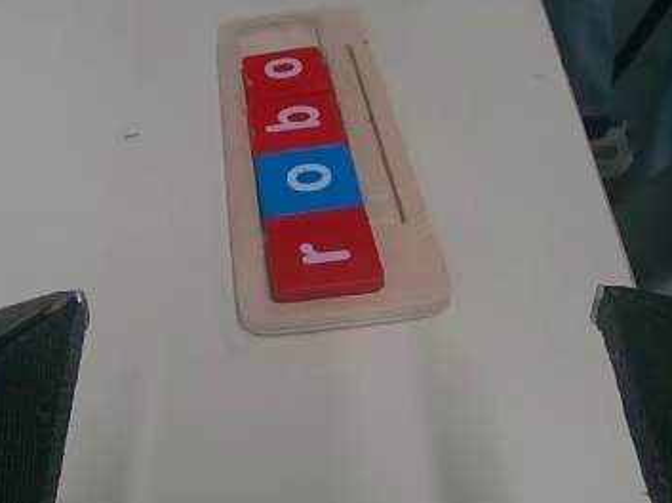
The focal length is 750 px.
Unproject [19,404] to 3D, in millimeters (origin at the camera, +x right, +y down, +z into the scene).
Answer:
(-33, 16, 77)

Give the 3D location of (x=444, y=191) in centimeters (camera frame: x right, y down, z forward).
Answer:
(3.5, -2.0, 25.0)

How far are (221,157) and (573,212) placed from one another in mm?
119

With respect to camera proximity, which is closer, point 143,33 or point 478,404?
point 478,404

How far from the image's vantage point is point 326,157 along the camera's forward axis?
0.25 metres

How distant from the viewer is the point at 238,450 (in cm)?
18.5

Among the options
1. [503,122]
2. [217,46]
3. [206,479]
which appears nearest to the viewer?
[206,479]

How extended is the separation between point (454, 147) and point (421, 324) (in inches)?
3.15

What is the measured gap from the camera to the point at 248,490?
0.583 feet

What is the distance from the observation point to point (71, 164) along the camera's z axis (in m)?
0.26

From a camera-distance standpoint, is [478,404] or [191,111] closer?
[478,404]

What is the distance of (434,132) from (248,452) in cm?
13.9

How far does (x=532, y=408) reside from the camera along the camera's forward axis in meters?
0.19

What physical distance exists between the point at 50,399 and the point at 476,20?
28.2 centimetres

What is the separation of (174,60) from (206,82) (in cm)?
2.4

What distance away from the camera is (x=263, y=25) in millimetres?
325

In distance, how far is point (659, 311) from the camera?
91mm

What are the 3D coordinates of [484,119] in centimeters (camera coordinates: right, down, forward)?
(5.3, -4.8, 27.7)

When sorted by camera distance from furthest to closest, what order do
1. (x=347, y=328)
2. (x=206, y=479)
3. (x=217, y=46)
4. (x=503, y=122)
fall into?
(x=217, y=46), (x=503, y=122), (x=347, y=328), (x=206, y=479)

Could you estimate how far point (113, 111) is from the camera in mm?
284

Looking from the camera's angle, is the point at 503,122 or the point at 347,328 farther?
the point at 503,122

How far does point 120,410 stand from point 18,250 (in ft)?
0.24

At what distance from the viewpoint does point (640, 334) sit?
0.10 metres
